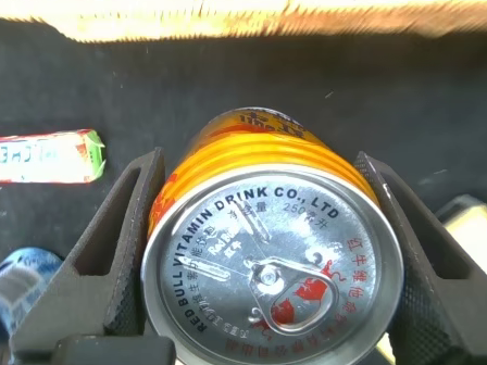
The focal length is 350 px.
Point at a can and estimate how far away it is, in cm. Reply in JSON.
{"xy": [273, 260], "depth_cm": 8.8}
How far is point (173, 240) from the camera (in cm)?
8.7
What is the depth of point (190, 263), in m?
0.09
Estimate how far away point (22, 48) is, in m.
0.20
